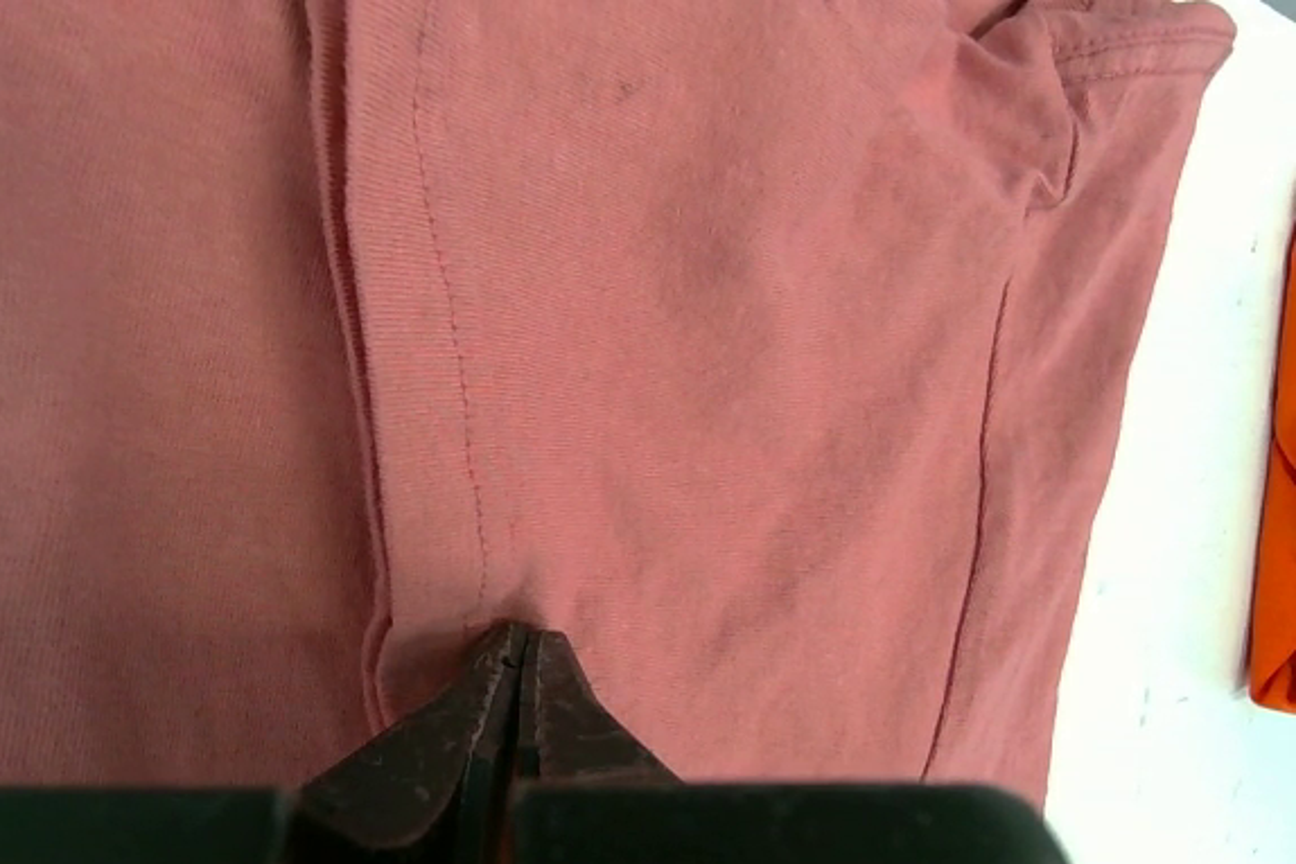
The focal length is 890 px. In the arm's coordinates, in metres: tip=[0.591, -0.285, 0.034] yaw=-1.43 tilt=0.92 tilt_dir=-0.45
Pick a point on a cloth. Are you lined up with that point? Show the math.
Cloth: at (1274, 610)
Spot straight below the gripper: (524, 649)
Offset right in the image ≈ 0.351 m
Offset up in the image ≈ -0.041 m (measured parallel to the ground, though from here the point appears above the landing spot)
Image right, in the arm's axes = (cos(yaw), sin(yaw)) = (cos(-1.43), sin(-1.43)) = (0.140, -0.990)
Image up, in the arm's axes = (-sin(yaw), cos(yaw)) = (0.990, 0.140)
Move = offset right × image right + offset up × image up = 0.351 × (0.140, -0.990) + (-0.041) × (0.990, 0.140) = (0.009, -0.353) m
Goal = tip + move = (0.591, -0.285) + (0.009, -0.353) = (0.600, -0.638) m
Length of the move = √(0.009² + (-0.353)²) = 0.353 m
Lined up (within 0.02 m)? 0.353 ≥ 0.02, so no
